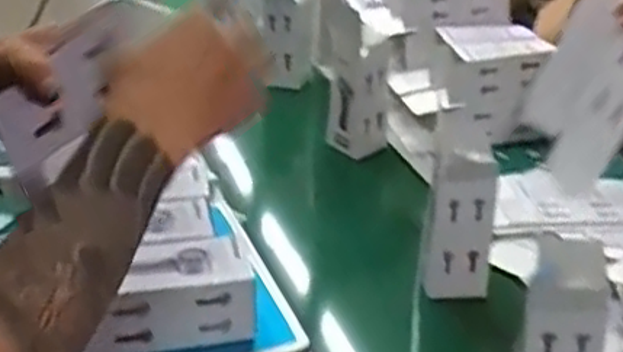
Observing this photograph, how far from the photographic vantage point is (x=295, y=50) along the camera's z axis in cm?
155.0

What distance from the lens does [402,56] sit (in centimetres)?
150.2

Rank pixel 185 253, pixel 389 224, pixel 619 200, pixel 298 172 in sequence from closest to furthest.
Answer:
pixel 185 253, pixel 619 200, pixel 298 172, pixel 389 224

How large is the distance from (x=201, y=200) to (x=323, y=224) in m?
1.13

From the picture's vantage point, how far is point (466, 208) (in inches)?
38.49

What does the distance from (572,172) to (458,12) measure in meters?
0.40

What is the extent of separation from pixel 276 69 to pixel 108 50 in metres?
0.96

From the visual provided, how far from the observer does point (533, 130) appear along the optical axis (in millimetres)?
1271

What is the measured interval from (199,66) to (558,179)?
0.83 m

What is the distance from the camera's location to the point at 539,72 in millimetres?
1233

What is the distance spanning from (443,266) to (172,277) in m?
0.39

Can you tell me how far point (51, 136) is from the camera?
653 millimetres

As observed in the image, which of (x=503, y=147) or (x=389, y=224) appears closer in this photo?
(x=503, y=147)

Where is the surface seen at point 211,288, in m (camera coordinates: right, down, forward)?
(-0.088, 0.098, 0.739)

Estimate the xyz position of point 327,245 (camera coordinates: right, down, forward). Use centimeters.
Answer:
(3.8, 16.5, 202.7)

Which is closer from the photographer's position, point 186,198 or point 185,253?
point 185,253

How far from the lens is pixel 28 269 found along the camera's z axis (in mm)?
407

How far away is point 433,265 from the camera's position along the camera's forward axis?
1023mm

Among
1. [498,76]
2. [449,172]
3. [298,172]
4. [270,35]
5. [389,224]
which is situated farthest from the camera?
[389,224]

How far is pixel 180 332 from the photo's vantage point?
2.478ft

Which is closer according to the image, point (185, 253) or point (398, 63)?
point (185, 253)

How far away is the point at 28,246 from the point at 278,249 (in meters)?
1.48

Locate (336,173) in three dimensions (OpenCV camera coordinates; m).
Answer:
(0.054, -0.005, 1.865)
